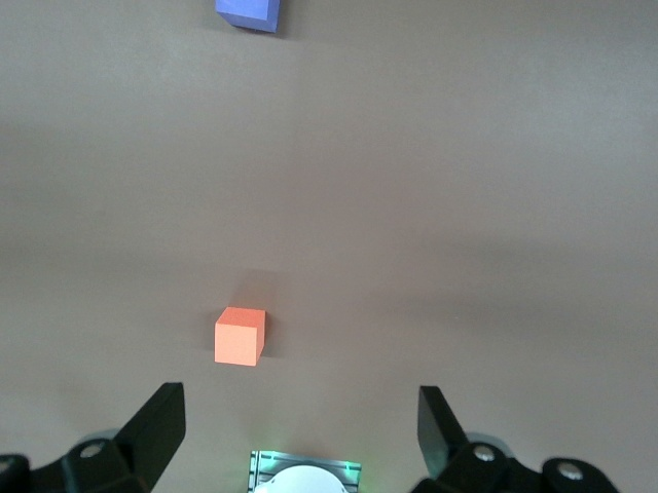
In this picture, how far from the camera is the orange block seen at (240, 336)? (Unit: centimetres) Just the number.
56.7

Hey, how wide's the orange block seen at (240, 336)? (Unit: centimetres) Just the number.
7.4

